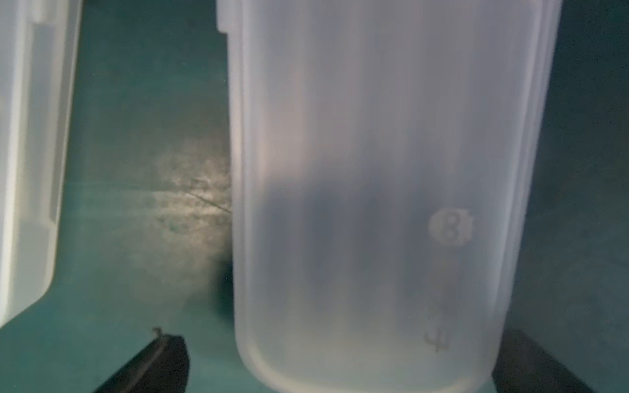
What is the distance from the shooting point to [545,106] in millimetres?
90

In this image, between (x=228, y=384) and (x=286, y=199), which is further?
(x=228, y=384)

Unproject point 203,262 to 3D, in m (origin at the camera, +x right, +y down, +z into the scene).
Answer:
(-0.036, 0.020, 0.111)

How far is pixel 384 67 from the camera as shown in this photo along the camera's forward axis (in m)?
0.089

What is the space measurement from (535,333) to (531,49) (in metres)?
0.085

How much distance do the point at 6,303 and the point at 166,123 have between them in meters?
0.074

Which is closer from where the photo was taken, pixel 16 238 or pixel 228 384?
pixel 16 238

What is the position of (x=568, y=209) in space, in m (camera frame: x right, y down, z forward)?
(0.078, 0.004, 0.097)

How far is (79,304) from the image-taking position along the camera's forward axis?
11.9 cm

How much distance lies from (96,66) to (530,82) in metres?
0.125

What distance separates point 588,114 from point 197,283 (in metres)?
0.130

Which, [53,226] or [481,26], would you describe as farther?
[53,226]

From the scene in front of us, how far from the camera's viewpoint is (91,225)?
0.111 meters

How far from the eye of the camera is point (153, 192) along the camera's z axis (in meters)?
0.106

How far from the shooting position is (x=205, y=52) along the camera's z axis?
0.094m

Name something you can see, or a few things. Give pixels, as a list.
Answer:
- outermost clear case [380,147]

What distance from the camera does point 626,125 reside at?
9.0 centimetres

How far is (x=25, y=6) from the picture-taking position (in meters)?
0.083
